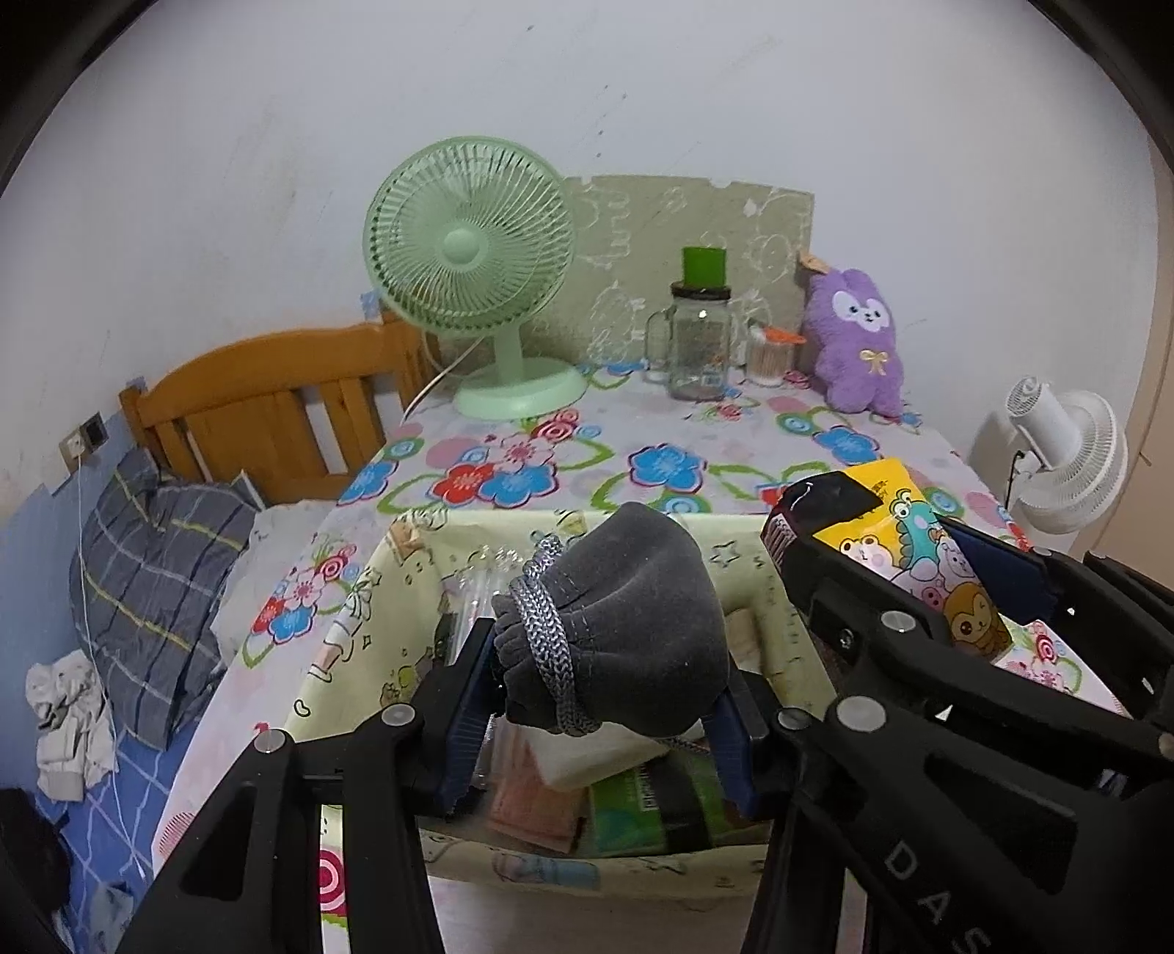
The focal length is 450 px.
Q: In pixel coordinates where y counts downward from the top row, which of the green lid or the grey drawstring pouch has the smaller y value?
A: the green lid
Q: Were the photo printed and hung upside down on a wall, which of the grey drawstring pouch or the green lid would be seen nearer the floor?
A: the green lid
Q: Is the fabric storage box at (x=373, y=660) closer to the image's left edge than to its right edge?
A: yes
